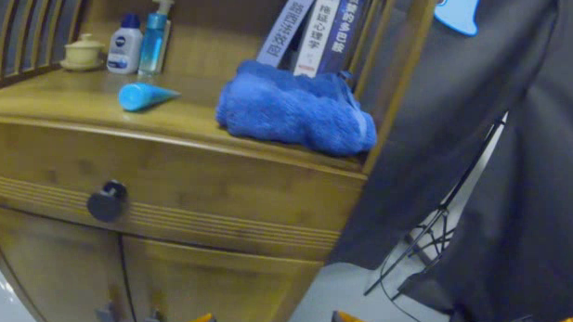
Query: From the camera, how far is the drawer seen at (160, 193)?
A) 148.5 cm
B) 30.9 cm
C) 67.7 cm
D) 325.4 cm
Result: B)
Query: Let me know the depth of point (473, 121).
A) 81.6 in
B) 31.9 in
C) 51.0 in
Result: B)
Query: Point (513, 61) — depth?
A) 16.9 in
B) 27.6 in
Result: B)
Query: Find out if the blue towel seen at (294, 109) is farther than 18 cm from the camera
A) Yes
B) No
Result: A)
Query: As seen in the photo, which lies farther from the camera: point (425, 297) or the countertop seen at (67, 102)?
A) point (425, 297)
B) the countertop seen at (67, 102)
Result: A)
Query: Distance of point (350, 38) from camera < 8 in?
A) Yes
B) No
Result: B)
